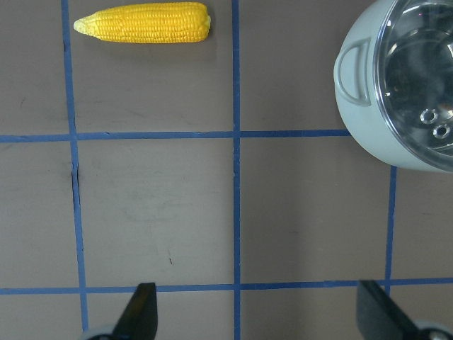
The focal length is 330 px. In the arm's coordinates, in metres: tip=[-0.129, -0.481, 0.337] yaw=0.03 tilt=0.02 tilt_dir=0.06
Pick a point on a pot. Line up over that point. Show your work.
Pot: pixel (367, 120)
Spot straight below the gripper: (232, 186)
Gap right in the picture ≈ 0.158 m
Gap up in the picture ≈ 0.092 m
Picture right, in the arm's axes = (cos(yaw), sin(yaw)) = (cos(0.03), sin(0.03)) = (1.000, 0.030)
Picture up, in the arm's axes = (-sin(yaw), cos(yaw)) = (-0.030, 1.000)
Move = gap right × picture right + gap up × picture up = 0.158 × (1.000, 0.030) + 0.092 × (-0.030, 1.000) = (0.155, 0.097) m
Goal = tip + move = (-0.129, -0.481) + (0.155, 0.097) = (0.026, -0.384) m
Length of the move = √(0.155² + 0.097²) = 0.183 m
Already lined up (within 0.02 m)? 0.183 ≥ 0.02, so no
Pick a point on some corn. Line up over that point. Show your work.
Corn: pixel (145, 23)
Spot straight below the gripper: (232, 186)
Gap right in the picture ≈ -0.111 m
Gap up in the picture ≈ 0.220 m
Picture right, in the arm's axes = (cos(yaw), sin(yaw)) = (cos(0.03), sin(0.03)) = (1.000, 0.030)
Picture up, in the arm's axes = (-sin(yaw), cos(yaw)) = (-0.030, 1.000)
Move = gap right × picture right + gap up × picture up = -0.111 × (1.000, 0.030) + 0.220 × (-0.030, 1.000) = (-0.118, 0.217) m
Goal = tip + move = (-0.129, -0.481) + (-0.118, 0.217) = (-0.247, -0.264) m
Length of the move = √((-0.118)² + 0.217²) = 0.247 m
Already lined up (within 0.02 m)? 0.247 ≥ 0.02, so no
